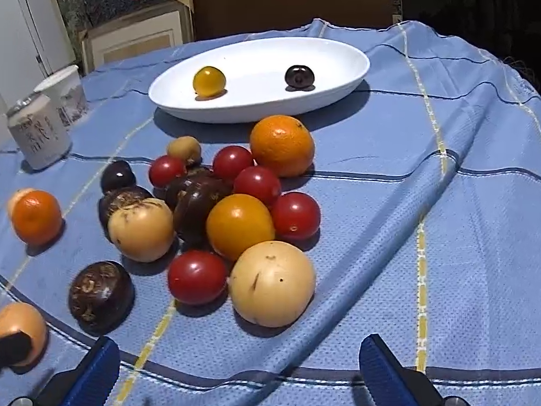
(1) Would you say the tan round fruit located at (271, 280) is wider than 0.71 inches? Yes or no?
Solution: yes
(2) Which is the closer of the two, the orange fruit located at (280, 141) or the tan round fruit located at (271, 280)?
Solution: Between the tan round fruit located at (271, 280) and the orange fruit located at (280, 141), the nearer to the camera turns out to be the tan round fruit.
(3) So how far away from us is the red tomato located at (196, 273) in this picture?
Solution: Measured from the camera, the red tomato located at (196, 273) is 6.4 inches away.
